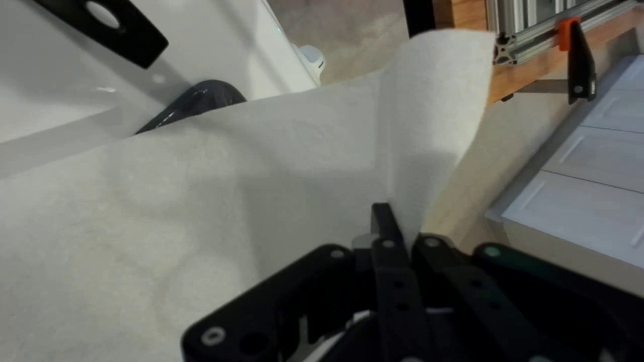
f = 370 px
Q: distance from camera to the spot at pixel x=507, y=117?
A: roughly 180.4 cm
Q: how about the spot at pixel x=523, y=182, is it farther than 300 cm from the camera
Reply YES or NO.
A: NO
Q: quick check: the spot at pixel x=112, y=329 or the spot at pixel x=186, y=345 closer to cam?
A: the spot at pixel x=186, y=345
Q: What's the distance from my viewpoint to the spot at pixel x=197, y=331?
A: roughly 8.7 cm
